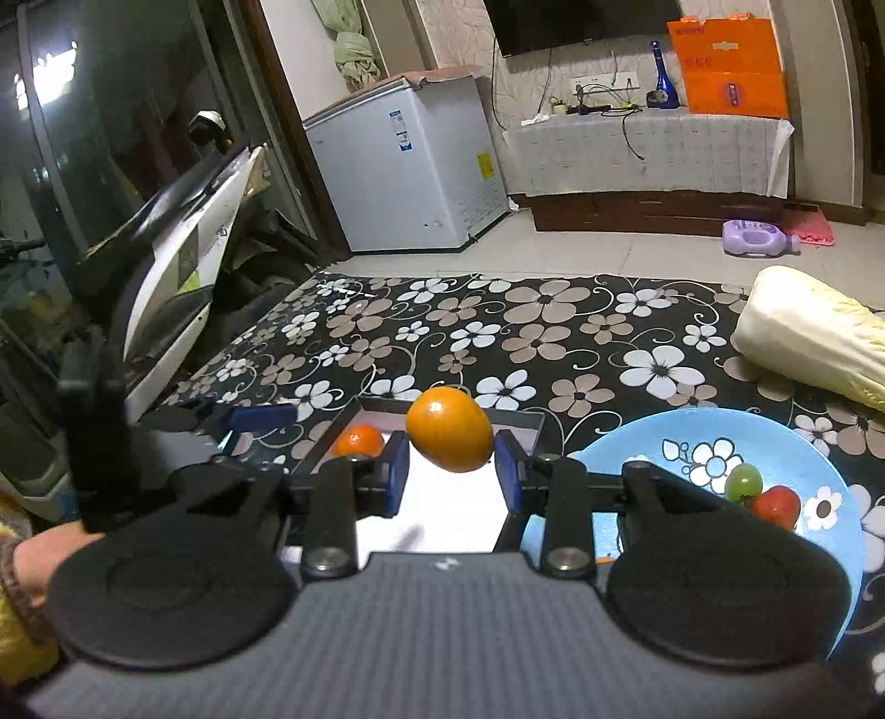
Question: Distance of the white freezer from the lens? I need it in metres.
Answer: 1.759m

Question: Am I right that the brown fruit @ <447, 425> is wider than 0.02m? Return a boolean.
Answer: true

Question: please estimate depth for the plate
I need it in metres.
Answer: 0.232m

